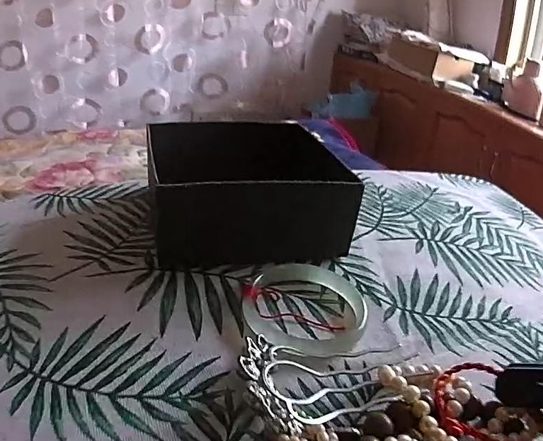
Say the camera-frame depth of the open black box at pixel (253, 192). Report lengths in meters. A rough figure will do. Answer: The camera is 0.25 m from the open black box at pixel (253, 192).
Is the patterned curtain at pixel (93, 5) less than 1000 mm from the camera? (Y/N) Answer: N
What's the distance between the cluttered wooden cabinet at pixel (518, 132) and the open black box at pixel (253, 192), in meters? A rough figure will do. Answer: 1.41 m
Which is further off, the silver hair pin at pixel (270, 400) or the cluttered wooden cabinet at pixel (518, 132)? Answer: The more distant is the cluttered wooden cabinet.
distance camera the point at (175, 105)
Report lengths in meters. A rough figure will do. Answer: Its depth is about 2.08 m.
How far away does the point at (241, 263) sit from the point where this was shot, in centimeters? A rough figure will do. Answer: About 27 cm.
